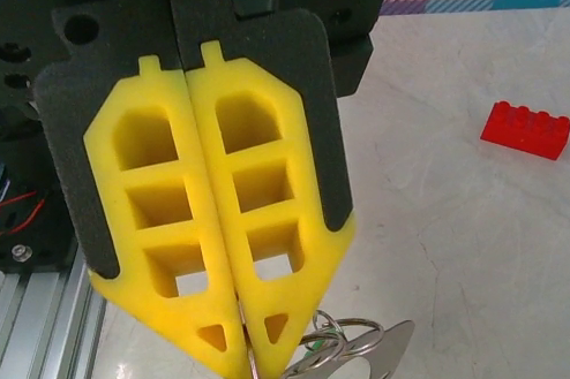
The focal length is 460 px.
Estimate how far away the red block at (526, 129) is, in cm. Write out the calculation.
Physical size ≈ 3.3 cm
Opposite edges: (521, 149), (532, 112)
Size in pixels = √((532 - 521)² + (149 - 112)²) = 39 px
Distance = focal length × physical size / size in pixels = 460 × 3.3 / 39 = 38.9 cm
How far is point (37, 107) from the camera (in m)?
0.079
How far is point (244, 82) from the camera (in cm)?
8.0
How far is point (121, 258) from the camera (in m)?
0.083
